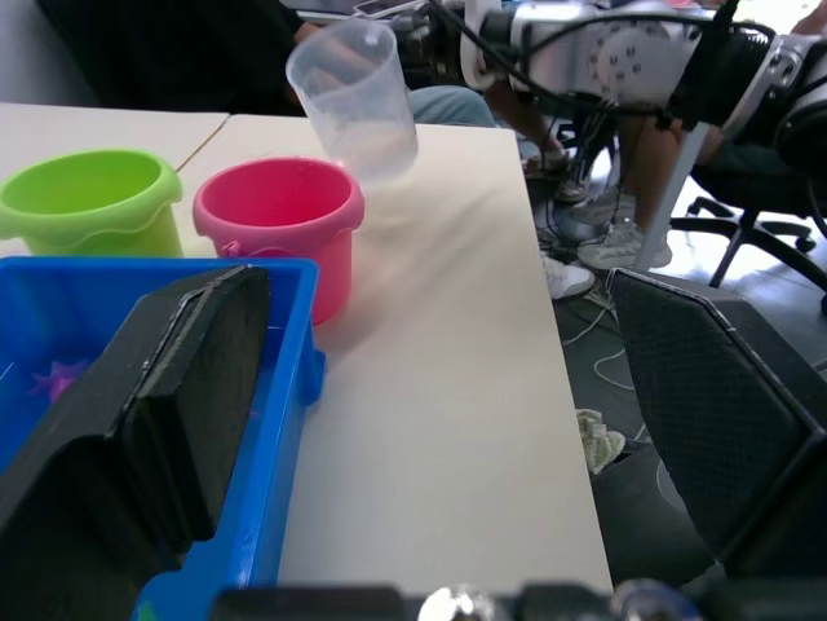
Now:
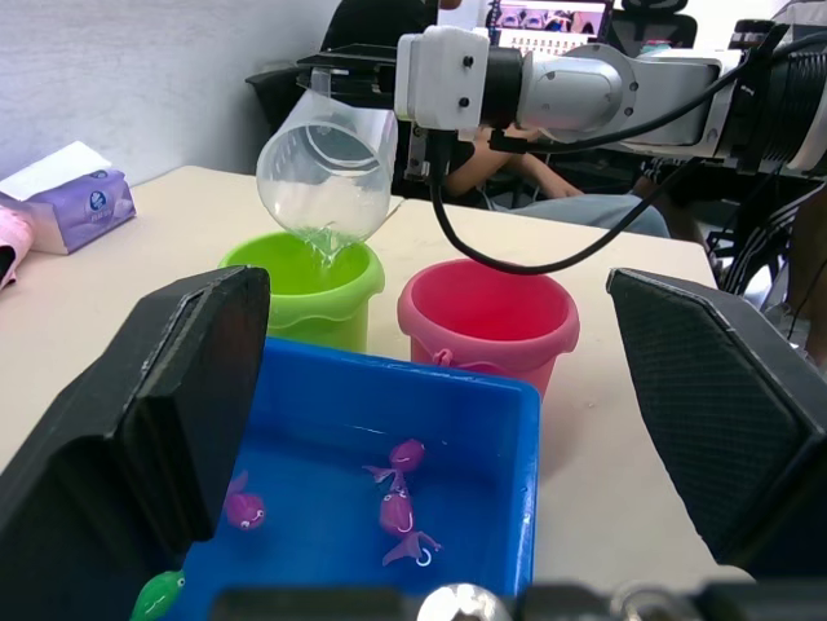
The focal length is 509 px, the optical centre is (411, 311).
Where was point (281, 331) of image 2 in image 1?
[72, 250]
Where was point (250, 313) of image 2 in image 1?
on the gripper
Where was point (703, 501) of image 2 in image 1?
on the gripper
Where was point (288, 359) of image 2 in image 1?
[81, 274]
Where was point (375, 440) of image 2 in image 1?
hidden
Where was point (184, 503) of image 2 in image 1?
on the gripper
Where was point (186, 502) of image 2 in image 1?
on the gripper
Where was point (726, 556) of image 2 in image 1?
on the gripper
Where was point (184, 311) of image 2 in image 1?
on the gripper
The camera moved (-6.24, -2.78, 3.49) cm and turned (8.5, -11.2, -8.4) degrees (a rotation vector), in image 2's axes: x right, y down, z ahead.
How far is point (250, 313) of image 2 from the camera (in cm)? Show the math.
Same point in image 1: it moves with the camera, so can't triangulate
Depth ≈ 8.7 cm
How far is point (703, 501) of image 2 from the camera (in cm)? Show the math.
Same point in image 1: it moves with the camera, so can't triangulate
Depth ≈ 7.1 cm
